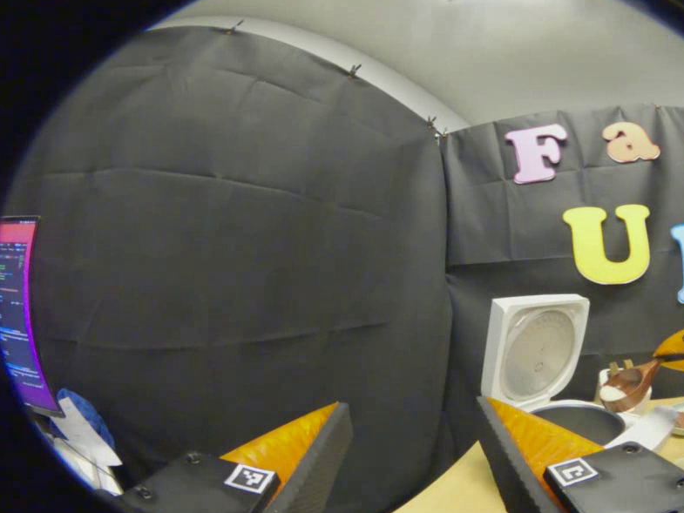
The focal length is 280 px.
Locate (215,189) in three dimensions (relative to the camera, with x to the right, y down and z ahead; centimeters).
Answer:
(-30.5, -18.1, 59.7)

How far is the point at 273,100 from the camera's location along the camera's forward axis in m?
0.72

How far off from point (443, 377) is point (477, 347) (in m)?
0.23

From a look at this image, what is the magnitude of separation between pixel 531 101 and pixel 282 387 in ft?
11.49

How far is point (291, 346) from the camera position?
689 mm

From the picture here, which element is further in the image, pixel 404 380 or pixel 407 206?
pixel 407 206

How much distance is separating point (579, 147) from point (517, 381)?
115.1cm

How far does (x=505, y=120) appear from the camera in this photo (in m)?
1.13

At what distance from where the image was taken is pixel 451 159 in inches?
53.38

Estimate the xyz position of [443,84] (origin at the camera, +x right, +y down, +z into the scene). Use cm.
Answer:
(95.5, -221.7, 240.3)

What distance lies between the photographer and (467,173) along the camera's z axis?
125.7 cm

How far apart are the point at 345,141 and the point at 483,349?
1062mm

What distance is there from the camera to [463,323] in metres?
1.07

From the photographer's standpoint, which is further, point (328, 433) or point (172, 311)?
point (172, 311)

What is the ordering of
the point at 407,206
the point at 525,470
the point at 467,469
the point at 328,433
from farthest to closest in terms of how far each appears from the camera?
the point at 407,206 > the point at 467,469 > the point at 328,433 > the point at 525,470

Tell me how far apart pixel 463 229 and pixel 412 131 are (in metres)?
0.63

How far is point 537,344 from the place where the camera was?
0.42m

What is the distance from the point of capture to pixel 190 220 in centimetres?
55.3

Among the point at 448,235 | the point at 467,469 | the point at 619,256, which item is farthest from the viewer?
the point at 448,235

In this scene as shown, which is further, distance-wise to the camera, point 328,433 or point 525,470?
point 328,433

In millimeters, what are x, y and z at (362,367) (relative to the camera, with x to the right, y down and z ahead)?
(52, 406, 829)

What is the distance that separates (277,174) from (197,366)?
0.57 metres

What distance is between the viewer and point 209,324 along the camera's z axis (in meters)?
0.56
